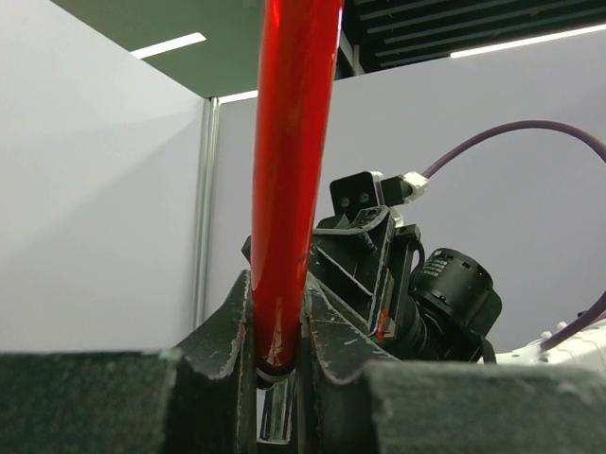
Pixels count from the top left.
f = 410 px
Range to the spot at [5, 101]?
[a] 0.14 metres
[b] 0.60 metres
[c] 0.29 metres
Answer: b
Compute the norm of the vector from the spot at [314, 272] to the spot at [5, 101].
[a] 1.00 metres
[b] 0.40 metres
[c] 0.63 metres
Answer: c
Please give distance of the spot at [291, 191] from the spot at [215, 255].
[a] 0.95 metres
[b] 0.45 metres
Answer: a
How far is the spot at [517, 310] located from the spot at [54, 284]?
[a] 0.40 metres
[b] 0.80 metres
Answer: b
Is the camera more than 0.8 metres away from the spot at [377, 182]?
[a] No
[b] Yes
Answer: a
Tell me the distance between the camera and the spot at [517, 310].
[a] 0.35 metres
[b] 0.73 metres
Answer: b
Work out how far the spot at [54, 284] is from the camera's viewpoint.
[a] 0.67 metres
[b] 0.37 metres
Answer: a
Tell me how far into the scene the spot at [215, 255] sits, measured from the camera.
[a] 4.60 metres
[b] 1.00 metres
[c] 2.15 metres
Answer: b
